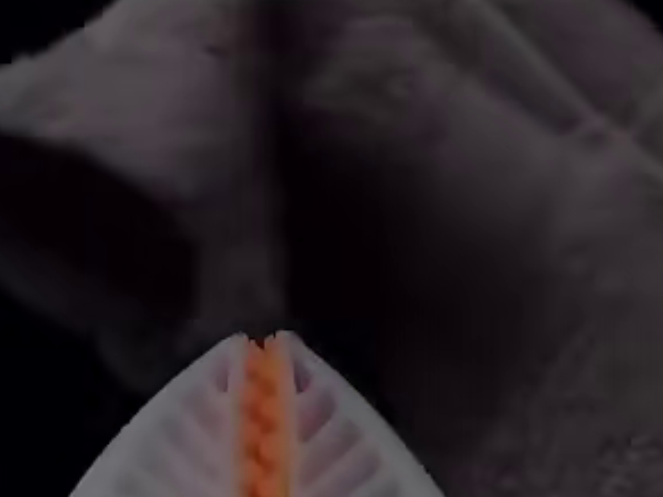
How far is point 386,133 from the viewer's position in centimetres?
16.9

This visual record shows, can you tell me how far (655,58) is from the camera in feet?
0.575

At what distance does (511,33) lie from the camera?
0.582 feet

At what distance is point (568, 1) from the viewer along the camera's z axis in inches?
7.16

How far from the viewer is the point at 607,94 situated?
172 millimetres

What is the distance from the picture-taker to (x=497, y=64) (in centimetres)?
17.5
